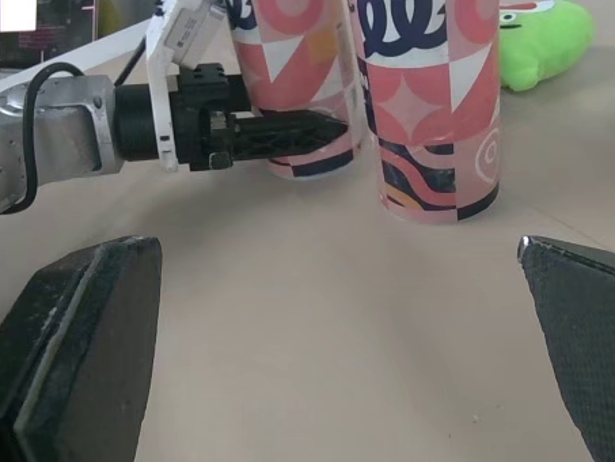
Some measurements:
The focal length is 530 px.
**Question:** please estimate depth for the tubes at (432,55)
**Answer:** 22.8 cm

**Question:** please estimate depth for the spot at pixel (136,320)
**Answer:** 8.2 cm

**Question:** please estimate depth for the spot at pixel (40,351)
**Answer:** 6.1 cm

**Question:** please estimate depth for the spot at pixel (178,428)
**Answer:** 23.0 cm

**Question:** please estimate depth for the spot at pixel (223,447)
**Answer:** 21.9 cm

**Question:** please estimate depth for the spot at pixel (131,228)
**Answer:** 35.5 cm

